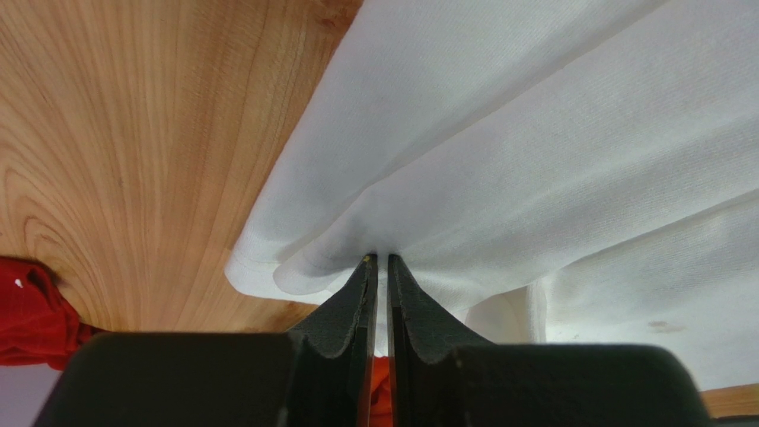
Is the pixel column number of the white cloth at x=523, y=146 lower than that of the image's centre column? no
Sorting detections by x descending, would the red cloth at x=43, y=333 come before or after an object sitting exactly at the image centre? after
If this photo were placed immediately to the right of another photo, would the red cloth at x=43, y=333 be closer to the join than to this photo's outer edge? yes
